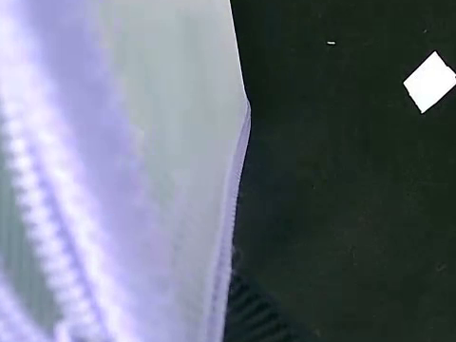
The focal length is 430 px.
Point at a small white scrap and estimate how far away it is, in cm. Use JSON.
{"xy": [430, 81], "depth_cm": 23.4}
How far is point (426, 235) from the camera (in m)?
0.258
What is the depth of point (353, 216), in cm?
25.5
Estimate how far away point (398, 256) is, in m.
0.262
